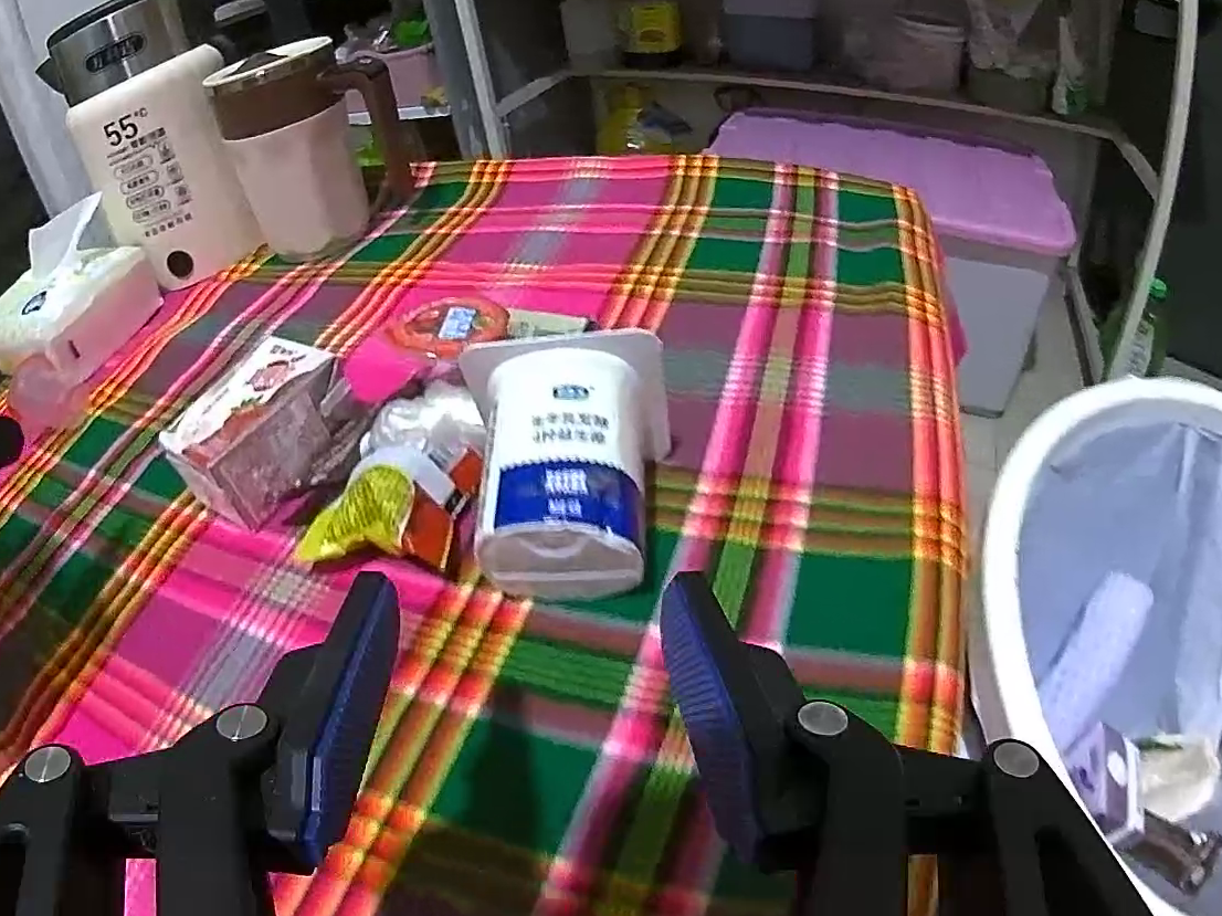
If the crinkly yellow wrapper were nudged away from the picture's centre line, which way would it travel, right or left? left
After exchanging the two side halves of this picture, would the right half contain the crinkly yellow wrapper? yes
